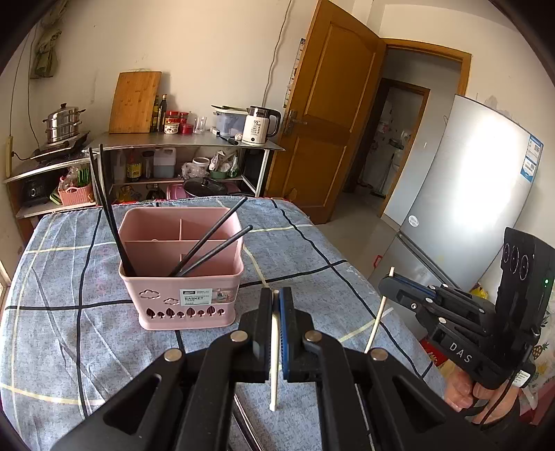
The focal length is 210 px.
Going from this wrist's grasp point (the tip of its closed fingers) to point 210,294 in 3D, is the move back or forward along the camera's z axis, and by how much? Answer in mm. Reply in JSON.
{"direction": "forward", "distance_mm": 106}

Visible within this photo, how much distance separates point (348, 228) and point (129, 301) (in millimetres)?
2223

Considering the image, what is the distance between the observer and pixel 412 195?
2255 mm

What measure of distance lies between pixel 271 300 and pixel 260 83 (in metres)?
1.685

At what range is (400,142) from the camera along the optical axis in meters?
3.129

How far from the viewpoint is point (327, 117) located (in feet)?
4.421

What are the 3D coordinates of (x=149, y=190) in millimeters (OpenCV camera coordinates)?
(-903, -345, 1327)

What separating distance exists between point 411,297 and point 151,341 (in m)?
0.300

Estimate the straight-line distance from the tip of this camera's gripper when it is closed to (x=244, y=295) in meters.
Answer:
0.220

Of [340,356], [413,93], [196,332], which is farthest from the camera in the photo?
[413,93]

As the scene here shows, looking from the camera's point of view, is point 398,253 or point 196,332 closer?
point 196,332

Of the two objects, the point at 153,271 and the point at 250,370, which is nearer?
the point at 250,370

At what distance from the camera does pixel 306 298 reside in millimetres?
362

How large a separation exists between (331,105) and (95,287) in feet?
5.391

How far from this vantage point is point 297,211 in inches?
24.78

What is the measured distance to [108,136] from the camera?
0.901 meters

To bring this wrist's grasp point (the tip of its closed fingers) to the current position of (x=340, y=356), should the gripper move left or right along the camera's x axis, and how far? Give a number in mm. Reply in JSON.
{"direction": "right", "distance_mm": 24}

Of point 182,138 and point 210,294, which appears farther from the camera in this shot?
point 182,138

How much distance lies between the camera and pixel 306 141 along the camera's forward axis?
1.411 m

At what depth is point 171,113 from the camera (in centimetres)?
111.1

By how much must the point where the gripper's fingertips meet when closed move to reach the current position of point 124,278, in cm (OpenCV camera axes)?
(-15.8, 0.7, 5.1)

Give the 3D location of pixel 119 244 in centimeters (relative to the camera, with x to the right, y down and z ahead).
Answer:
(-16.3, 0.6, 18.1)

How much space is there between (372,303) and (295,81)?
1.345 m

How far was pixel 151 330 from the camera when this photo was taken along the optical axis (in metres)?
0.241

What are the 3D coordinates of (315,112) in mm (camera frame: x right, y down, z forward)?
(288, -882, 1288)

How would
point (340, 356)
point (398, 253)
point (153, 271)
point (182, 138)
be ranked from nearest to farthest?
point (340, 356), point (153, 271), point (398, 253), point (182, 138)

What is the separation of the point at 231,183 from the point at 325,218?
39.86 inches
